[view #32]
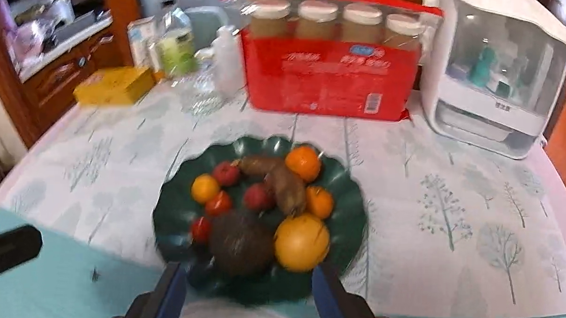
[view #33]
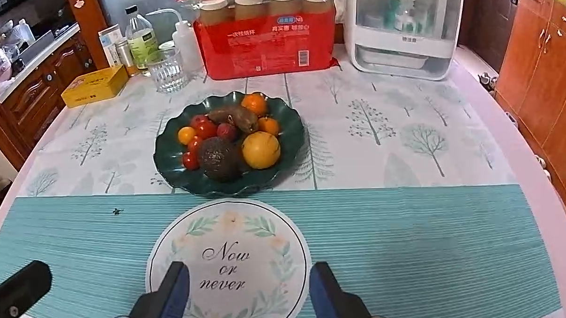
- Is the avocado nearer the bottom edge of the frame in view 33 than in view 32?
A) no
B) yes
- A) no
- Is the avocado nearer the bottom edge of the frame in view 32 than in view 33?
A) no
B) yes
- B) yes
